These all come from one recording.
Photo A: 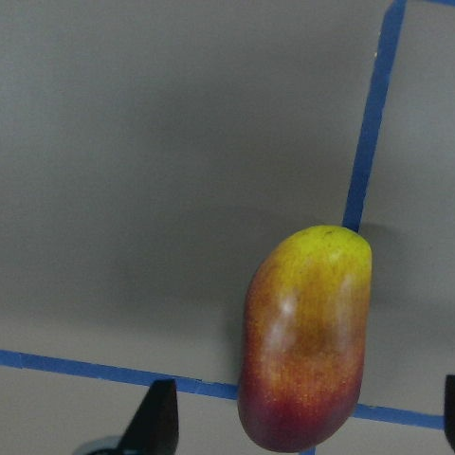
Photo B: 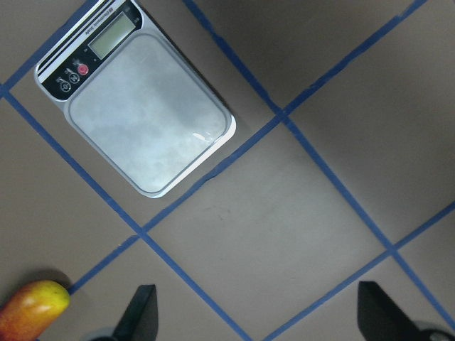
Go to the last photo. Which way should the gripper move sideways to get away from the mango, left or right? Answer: right
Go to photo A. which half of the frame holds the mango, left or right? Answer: right
